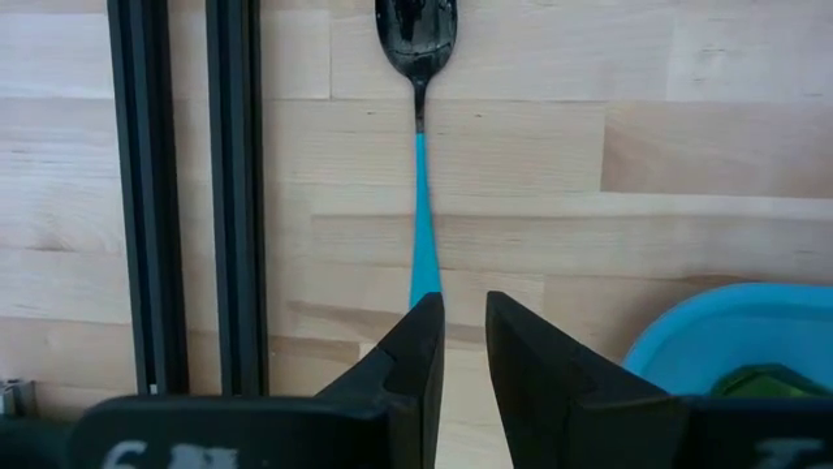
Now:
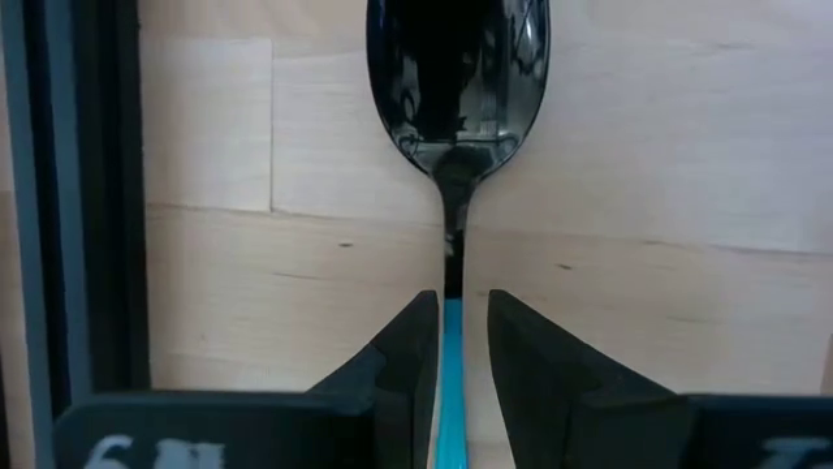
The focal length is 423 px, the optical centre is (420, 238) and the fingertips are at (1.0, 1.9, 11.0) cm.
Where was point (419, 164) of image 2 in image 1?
[400, 70]
